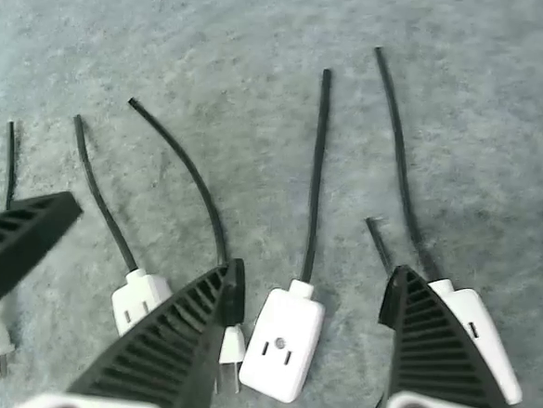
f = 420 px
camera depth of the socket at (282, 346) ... 8 inches
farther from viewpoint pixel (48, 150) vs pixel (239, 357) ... Pixel (48, 150)
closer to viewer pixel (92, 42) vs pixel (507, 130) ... Pixel (507, 130)
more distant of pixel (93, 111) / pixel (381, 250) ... Pixel (93, 111)
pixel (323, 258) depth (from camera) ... 9 inches
